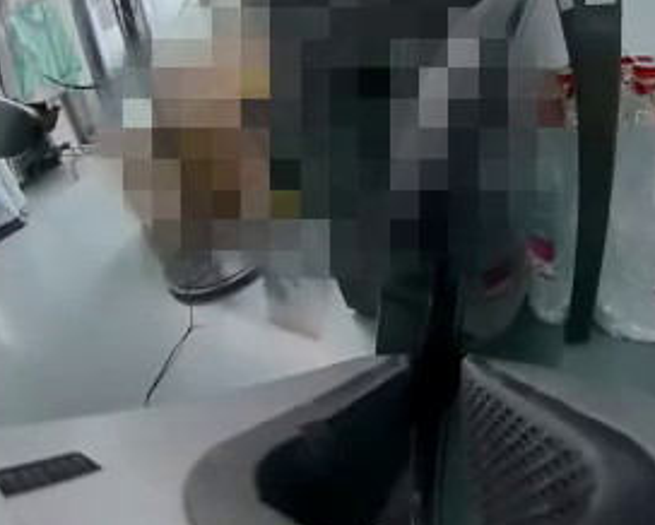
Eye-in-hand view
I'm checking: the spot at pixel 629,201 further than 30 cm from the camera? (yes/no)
yes
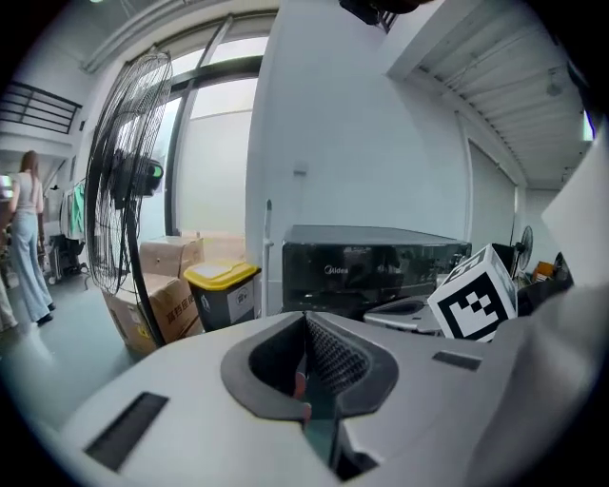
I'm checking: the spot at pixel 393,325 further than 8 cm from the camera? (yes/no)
yes
